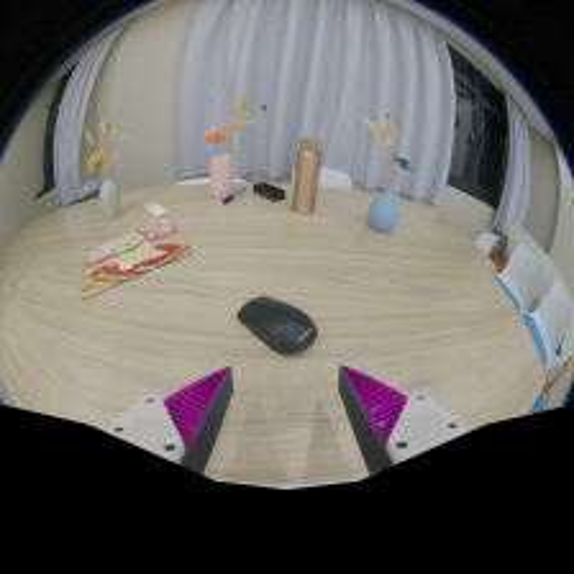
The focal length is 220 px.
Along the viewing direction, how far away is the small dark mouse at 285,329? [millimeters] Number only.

263

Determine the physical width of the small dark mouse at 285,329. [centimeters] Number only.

5.1

